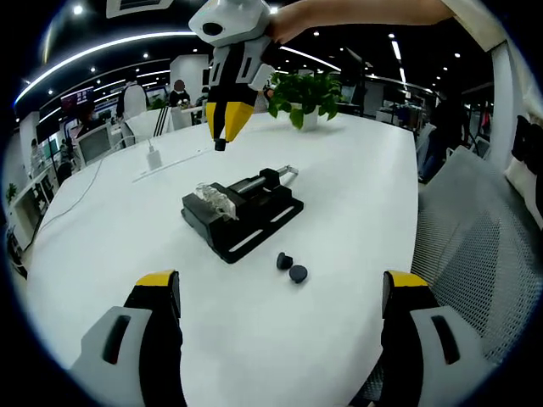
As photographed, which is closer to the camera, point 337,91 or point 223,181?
point 223,181

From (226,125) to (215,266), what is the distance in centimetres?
15.3

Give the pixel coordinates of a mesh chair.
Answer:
(475, 246)

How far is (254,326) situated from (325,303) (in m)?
0.067

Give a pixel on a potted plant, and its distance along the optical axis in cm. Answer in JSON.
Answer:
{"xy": [305, 93], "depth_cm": 64.0}

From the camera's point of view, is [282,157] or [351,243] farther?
[282,157]

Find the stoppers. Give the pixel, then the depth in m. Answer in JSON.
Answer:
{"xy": [298, 274], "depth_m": 0.160}

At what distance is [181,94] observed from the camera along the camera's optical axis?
121.09 inches

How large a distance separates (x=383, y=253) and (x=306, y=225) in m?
0.109

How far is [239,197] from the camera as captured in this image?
0.217 meters

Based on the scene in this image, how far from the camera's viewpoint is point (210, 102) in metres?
0.180

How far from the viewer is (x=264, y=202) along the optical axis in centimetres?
24.0

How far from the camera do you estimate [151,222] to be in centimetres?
23.1

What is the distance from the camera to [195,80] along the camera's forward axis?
4.401 m

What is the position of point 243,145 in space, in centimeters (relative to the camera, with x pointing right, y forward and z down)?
(-10.8, 55.7, -17.2)

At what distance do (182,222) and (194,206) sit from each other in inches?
2.26

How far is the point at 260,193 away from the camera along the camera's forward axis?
0.259 m

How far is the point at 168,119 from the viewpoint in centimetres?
95.0

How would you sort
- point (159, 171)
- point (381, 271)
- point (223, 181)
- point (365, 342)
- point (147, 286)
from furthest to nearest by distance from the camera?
point (159, 171) → point (223, 181) → point (381, 271) → point (365, 342) → point (147, 286)

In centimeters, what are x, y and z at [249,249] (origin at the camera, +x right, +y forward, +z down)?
(-3.1, 19.8, 5.8)
